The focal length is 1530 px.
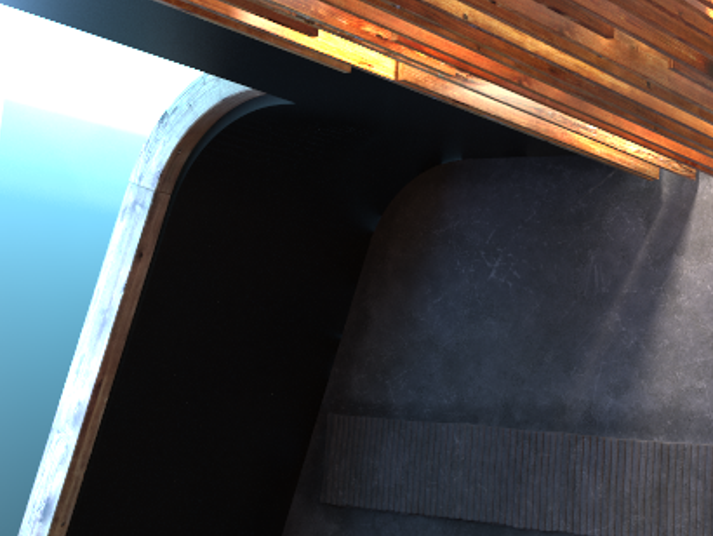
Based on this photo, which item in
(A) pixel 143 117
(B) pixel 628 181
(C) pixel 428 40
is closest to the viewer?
(C) pixel 428 40

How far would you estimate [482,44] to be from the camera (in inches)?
186

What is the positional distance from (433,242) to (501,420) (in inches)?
38.4

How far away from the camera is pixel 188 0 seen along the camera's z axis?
4.54 m

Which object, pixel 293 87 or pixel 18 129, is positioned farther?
pixel 18 129

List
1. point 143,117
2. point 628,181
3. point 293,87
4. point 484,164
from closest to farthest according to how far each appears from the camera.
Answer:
point 293,87, point 628,181, point 484,164, point 143,117

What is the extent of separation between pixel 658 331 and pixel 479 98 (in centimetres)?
191

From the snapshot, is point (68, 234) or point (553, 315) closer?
point (553, 315)

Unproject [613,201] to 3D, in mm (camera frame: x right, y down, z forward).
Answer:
(1234, -323, 7351)

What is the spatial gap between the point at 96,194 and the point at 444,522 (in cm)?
248

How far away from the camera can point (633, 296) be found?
7.23 metres

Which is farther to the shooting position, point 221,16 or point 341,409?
point 341,409

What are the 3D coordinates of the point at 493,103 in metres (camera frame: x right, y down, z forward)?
(0.53, -0.63, 5.84)

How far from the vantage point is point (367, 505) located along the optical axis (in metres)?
7.94

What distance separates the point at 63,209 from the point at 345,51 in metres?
3.21

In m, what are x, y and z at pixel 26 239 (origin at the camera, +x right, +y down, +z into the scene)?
(-1.67, -0.15, 7.80)

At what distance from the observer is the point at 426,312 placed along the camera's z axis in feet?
25.9

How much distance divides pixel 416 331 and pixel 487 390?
1.70 feet

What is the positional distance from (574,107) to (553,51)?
0.71 metres

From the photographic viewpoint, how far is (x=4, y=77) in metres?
7.67

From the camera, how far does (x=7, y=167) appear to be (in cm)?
769

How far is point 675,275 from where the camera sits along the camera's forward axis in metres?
7.12

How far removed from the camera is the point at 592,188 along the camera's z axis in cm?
742
